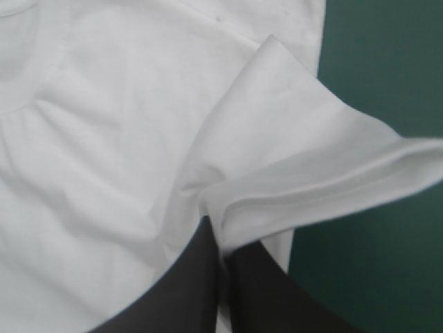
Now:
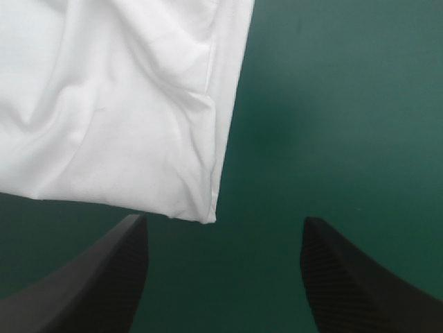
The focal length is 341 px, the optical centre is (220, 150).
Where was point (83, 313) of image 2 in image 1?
on the gripper
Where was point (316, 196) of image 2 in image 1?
out of view
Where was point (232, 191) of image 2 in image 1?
out of view
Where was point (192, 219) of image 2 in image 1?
out of view
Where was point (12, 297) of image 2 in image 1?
on the gripper
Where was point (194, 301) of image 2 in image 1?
out of view
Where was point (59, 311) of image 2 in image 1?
on the gripper
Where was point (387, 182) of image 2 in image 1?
out of view
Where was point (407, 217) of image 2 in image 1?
out of view
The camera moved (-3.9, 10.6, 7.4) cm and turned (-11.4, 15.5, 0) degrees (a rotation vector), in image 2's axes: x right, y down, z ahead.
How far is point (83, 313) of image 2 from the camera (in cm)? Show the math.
In image 1: it moves with the camera, so can't triangulate
Estimated depth ≈ 7.0 cm
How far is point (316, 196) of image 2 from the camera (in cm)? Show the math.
In image 1: out of view, so can't triangulate
Estimated depth ≈ 19.9 cm
